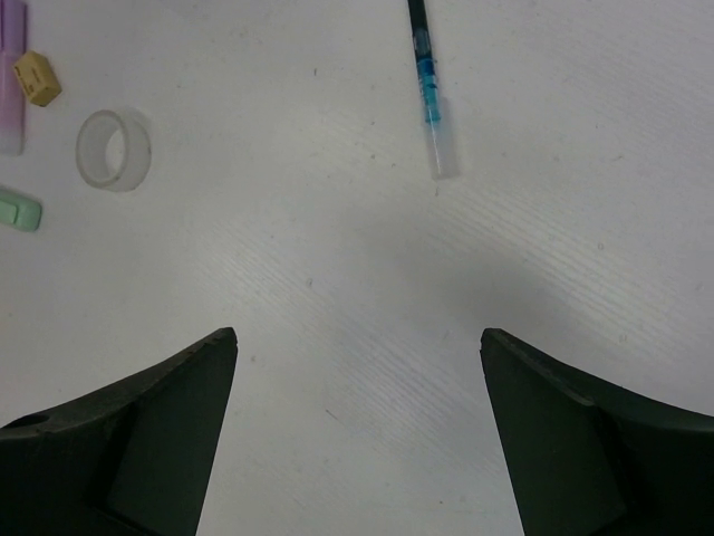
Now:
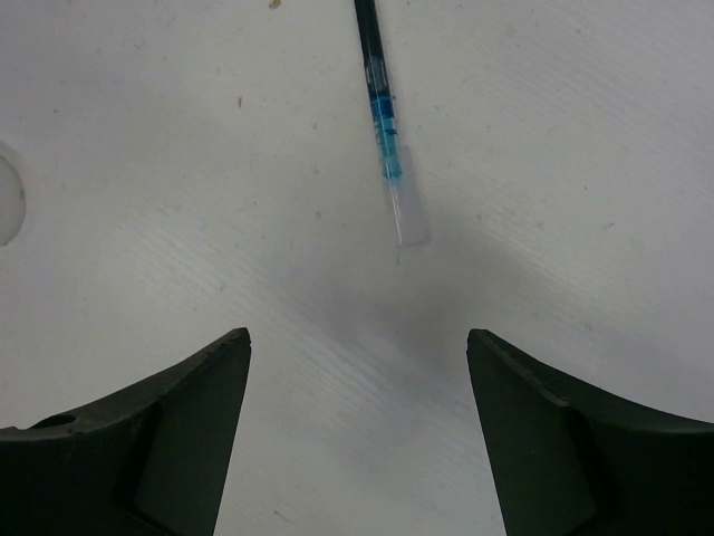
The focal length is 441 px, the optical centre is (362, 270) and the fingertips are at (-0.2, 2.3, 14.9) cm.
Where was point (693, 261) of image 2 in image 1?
[696, 187]
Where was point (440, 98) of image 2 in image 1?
[473, 60]
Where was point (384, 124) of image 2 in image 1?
[426, 80]
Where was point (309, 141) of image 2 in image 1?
[368, 99]
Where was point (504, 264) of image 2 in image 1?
[526, 193]
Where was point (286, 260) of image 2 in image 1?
[345, 195]
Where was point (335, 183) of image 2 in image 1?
[386, 131]
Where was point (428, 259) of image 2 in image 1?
[462, 190]
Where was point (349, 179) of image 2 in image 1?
[398, 126]
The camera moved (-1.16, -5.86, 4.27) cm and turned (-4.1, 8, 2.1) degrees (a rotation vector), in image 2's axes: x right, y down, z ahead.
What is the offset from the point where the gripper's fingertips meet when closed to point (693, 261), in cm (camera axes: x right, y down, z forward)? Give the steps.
Match in image 1: (696, 187)
Lens distortion: small
With the camera's turn undone = (696, 187) rotated by (4.1, -8, -2.1) degrees = (609, 152)
Parallax in y = 152 − 261 = -109 px
Pixels from centre = 152 − 270 = -118 px
Depth = (focal length × move down − pixels from centre × move ahead) / parallax = (441 × (-5.86) − (-118) × 4.27) / (-109) = (-2584.26 − (-503.86)) / (-109) = -2080.4 / (-109) = 19.1 cm
Right of the camera ≈ 14.6 cm
Down from the camera ≈ -0.4 cm
Offset = (right, down, depth) − fingertips = (14.6, -0.4, 19.1) − (-0.2, 2.3, 14.9) = (14.8, -2.7, 4.2) cm
If I closed now, would that point be between the fingertips? no
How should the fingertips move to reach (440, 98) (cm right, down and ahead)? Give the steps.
Match in image 1: (473, 60)
Lens distortion: small
With the camera's turn undone = (473, 60) rotated by (4.1, -8, -2.1) degrees = (404, 23)
Parallax in y = 23 − 98 = -75 px
Pixels from centre = 23 − 270 = -247 px
Depth = (focal length × move down − pixels from centre × move ahead) / parallax = (441 × (-5.86) − (-247) × 4.27) / (-75) = (-2584.26 − (-1054.69)) / (-75) = -1529.57 / (-75) = 20.4 cm
Right of the camera = (x − centre x) × depth / focal length = (440 − 362) × 20.4 / 441 = 3.6 cm
Down from the camera = (y − centre y) × depth / focal length = (98 − 270) × 20.4 / 441 = -8.0 cm
Offset = (right, down, depth) − fingertips = (3.6, -8.0, 20.4) − (-0.2, 2.3, 14.9) = (3.8, -10.3, 5.5) cm
If I closed now, would that point be between the fingertips? no
